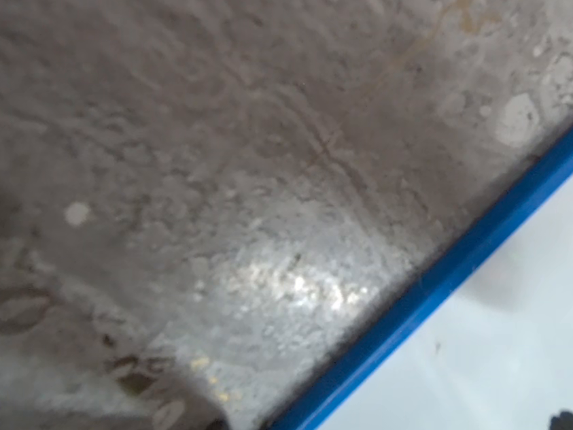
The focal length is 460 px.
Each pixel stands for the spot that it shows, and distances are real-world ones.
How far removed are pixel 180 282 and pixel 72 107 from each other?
30mm

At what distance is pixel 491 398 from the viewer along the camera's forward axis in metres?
0.12

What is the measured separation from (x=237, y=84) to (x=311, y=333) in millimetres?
49

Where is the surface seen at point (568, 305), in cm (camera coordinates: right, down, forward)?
(7.6, 2.4, 11.2)

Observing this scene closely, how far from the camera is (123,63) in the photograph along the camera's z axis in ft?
0.21

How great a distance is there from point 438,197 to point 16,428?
0.08 meters

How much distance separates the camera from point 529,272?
10.1cm

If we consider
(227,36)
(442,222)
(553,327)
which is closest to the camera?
(227,36)

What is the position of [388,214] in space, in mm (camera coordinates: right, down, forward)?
(19, 0, 84)

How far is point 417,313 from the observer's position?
96mm

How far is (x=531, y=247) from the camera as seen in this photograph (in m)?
0.10

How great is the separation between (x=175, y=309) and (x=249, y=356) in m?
0.02

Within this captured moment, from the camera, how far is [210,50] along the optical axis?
0.06 meters

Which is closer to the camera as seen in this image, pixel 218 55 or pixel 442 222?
pixel 218 55

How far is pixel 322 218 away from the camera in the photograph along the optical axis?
8.1 cm

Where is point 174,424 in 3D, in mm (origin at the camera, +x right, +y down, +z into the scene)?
(-19, 36, 96)

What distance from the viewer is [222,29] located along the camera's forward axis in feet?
0.21

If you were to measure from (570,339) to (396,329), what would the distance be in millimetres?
64

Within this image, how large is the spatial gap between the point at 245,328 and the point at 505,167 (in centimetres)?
5.8

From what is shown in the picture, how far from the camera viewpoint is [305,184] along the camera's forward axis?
77 mm

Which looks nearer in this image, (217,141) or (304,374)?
(217,141)

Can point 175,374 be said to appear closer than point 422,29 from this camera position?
No

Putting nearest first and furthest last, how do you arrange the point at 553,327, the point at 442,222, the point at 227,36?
the point at 227,36 < the point at 442,222 < the point at 553,327
